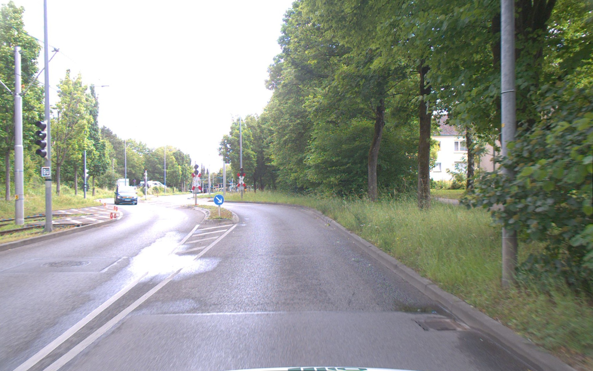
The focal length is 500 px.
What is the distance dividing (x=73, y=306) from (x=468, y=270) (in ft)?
17.3

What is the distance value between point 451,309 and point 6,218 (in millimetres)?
27816

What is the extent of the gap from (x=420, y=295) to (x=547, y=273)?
1.69 m

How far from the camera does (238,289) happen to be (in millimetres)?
7224

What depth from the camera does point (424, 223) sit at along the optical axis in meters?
11.7

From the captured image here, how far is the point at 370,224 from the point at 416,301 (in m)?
6.37

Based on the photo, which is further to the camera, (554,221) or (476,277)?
(476,277)

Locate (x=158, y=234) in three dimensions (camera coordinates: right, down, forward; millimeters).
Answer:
(-4333, 1513, 15131)

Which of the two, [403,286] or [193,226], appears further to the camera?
[193,226]

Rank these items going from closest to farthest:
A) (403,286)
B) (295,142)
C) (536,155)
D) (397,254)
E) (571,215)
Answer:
(536,155)
(571,215)
(403,286)
(397,254)
(295,142)

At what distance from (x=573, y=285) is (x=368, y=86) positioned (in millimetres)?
11798

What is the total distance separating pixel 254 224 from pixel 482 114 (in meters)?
10.6

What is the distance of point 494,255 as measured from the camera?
25.0 ft

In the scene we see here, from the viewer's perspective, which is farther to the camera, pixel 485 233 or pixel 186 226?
pixel 186 226

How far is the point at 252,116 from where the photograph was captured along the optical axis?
2549 inches

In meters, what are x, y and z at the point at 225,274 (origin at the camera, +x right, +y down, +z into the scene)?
(-1.27, 1.46, 8.33)

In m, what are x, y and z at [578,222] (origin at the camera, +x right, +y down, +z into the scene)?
(3.15, 0.43, 5.67)

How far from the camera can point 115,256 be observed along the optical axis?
10.7 metres

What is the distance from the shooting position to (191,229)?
660 inches

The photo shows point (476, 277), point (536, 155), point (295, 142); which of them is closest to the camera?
point (536, 155)

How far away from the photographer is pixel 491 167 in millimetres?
6387

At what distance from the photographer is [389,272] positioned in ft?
27.6

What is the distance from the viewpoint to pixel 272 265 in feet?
30.1
